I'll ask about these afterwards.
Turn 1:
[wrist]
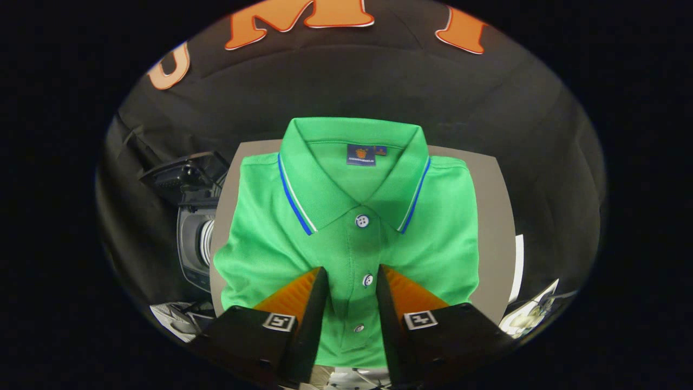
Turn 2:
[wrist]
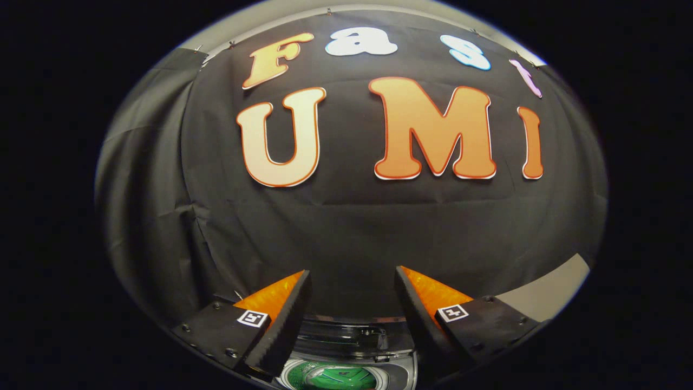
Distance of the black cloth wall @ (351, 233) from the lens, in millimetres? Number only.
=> 488
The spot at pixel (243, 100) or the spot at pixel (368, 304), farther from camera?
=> spot at pixel (368, 304)
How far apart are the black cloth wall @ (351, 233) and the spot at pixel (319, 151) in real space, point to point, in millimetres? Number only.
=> 266
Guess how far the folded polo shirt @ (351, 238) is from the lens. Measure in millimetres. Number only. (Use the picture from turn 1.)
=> 139
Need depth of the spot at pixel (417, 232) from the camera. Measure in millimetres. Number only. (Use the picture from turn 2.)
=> 455
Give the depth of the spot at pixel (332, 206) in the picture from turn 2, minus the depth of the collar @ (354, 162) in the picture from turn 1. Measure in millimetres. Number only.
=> 291
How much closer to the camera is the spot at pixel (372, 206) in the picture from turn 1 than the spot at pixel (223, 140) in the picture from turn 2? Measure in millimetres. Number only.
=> 328
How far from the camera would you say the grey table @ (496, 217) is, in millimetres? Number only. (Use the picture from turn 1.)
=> 201
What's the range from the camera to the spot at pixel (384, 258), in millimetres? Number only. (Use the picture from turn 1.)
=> 145
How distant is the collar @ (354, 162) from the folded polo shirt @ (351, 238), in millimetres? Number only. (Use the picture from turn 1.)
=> 92
